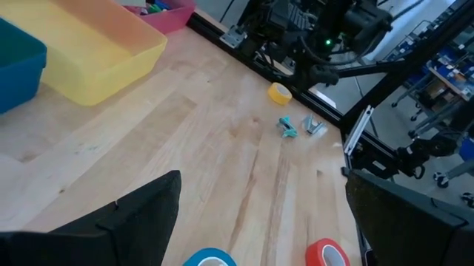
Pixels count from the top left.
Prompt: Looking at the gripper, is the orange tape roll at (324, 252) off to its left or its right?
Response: right

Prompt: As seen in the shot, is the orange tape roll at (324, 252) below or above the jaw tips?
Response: below

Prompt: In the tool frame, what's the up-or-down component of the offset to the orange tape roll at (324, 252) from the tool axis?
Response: down 8.7 in

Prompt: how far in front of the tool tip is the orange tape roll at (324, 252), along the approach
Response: 6.7 in

